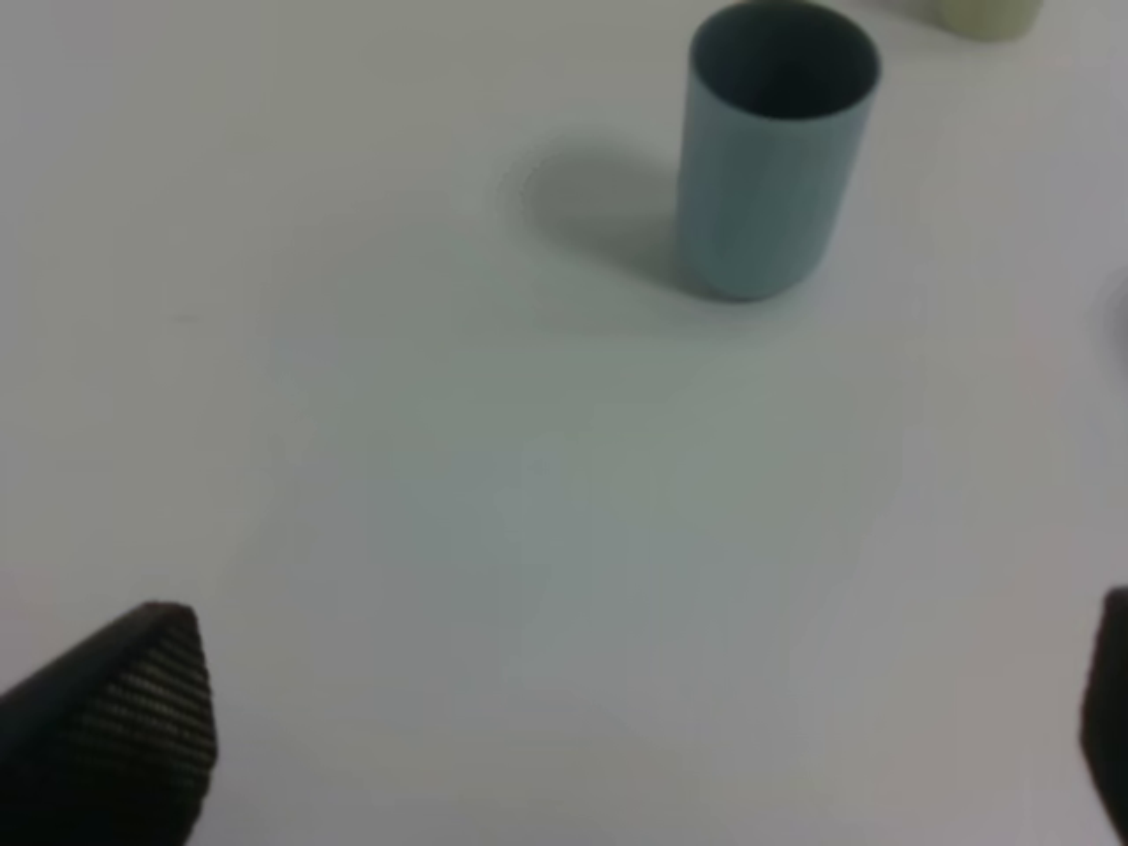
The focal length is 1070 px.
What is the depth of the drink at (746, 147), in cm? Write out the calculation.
True size ~ 6.1 cm
Endpoints: (682, 141), (854, 158)
Size in the image = sqrt((854 - 682)**2 + (158 - 141)**2) = 173 px
Distance from the camera = focal length * true size / size in the image = 1070 * 6.1 / 173 = 37.7 cm
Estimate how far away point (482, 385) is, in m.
0.398
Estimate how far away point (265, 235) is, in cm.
45.0
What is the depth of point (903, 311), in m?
0.422
